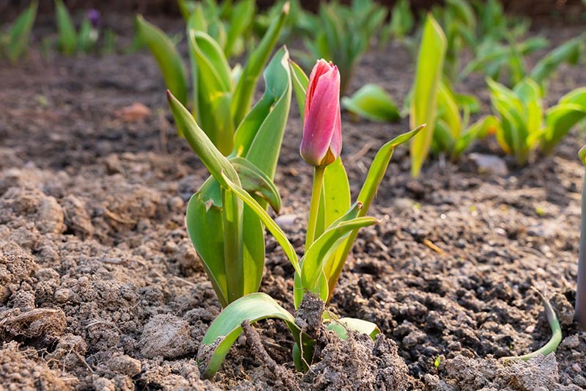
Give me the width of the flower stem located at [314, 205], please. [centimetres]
0.5 cm
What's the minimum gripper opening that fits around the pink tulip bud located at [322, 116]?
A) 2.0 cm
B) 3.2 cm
A
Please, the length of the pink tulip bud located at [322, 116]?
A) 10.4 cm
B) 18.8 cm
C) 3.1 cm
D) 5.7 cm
D
